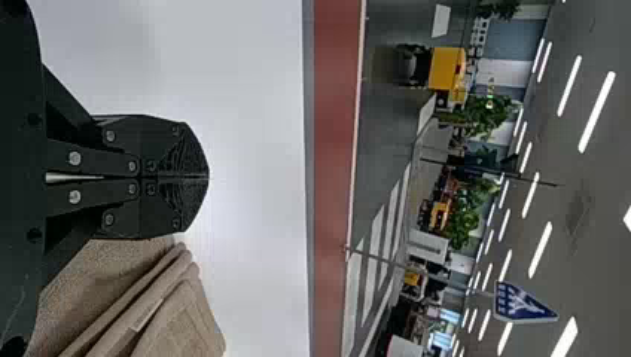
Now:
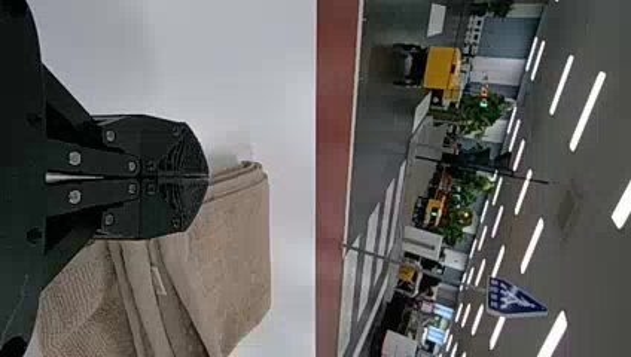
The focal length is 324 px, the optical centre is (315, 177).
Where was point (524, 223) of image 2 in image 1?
[532, 227]
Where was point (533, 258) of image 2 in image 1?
[541, 262]
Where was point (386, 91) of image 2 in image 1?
[390, 92]
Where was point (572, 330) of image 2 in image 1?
[583, 337]
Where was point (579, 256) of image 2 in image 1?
[590, 260]
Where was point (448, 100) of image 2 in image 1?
[454, 102]
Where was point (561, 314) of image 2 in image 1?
[572, 320]
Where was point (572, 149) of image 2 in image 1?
[580, 150]
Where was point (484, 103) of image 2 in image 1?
[490, 105]
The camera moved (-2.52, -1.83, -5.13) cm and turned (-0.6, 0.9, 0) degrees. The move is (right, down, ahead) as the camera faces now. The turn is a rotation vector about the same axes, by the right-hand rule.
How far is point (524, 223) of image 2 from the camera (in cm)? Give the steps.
Same point in image 1: (532, 227)
Lens distortion: small
Corrected for the turn = (532, 227) rotated by (0.6, -0.9, 0) degrees = (524, 223)
Shift in x = 524 − 524 = 0 px, too small to triangulate
Depth by eye ≈ 737.0 cm
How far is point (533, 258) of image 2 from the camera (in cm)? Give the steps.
Same point in image 1: (541, 262)
Lens distortion: small
Corrected for the turn = (541, 262) rotated by (0.6, -0.9, 0) degrees = (533, 257)
Shift in y = 257 − 258 = -1 px, too small to triangulate
Depth by eye ≈ 609.2 cm
